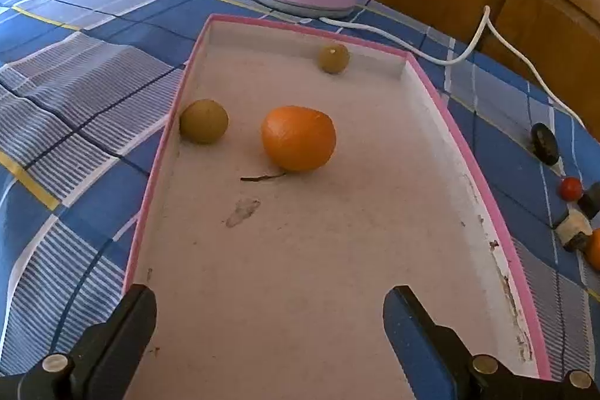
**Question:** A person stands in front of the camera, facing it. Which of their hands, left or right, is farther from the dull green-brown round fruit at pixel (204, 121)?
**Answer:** left

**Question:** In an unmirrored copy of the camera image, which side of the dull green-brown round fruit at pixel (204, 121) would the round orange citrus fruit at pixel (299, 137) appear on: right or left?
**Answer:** right

